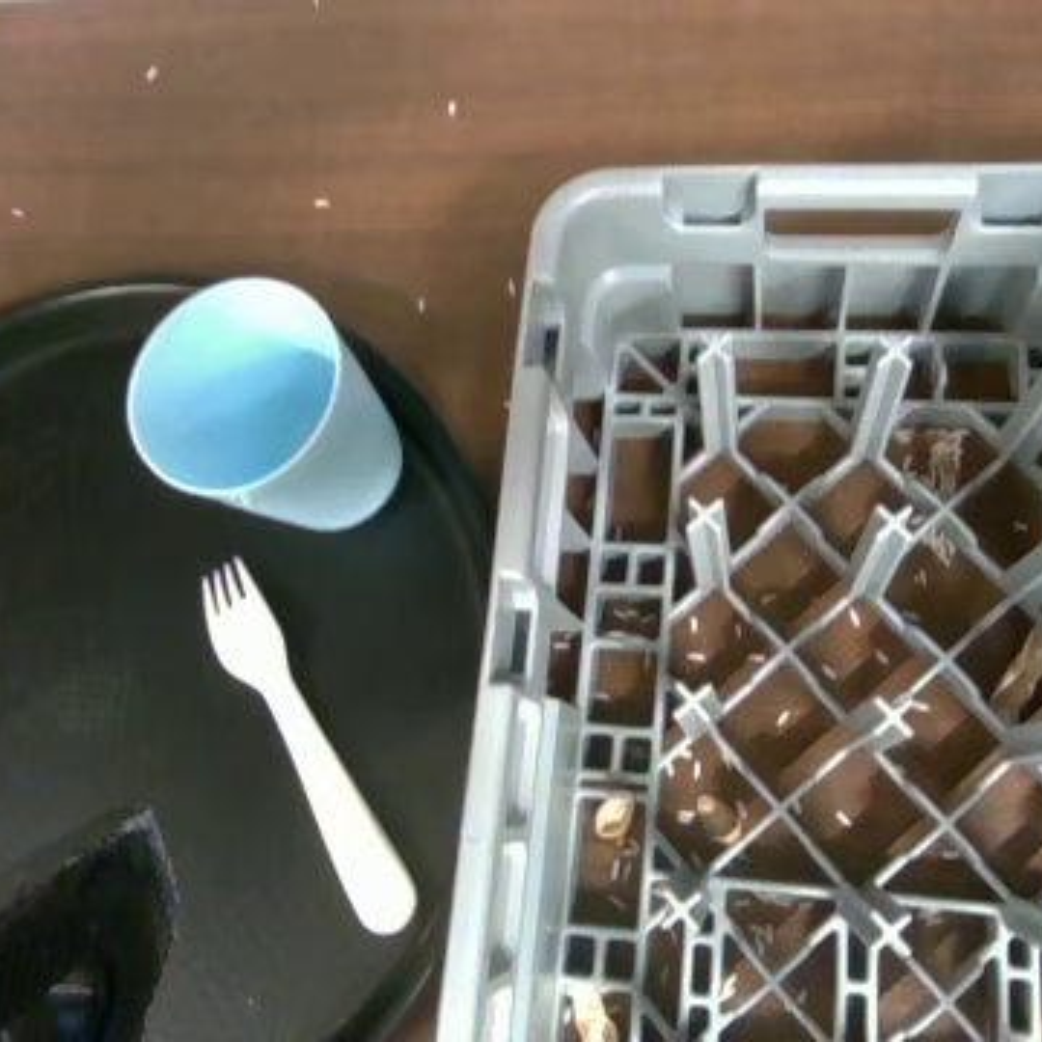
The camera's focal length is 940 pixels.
Query: Could you work out the distance between the light blue cup at [256, 418] and the white fork at [244, 626]? Roughly is fine.
Result: about 3 in
Query: How wide must the gripper open to fit around the light blue cup? Roughly is fine.
Result: about 4 in
